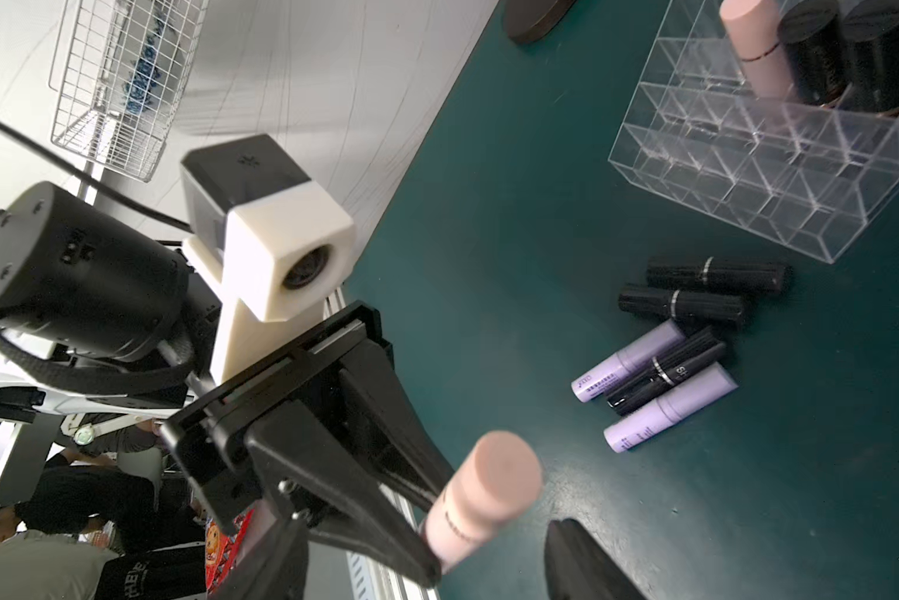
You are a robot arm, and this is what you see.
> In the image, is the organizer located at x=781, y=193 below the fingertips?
No.
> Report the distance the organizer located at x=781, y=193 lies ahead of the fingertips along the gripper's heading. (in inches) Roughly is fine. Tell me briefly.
Roughly 8 inches.
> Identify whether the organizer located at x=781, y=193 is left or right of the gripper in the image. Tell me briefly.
Right, I think.
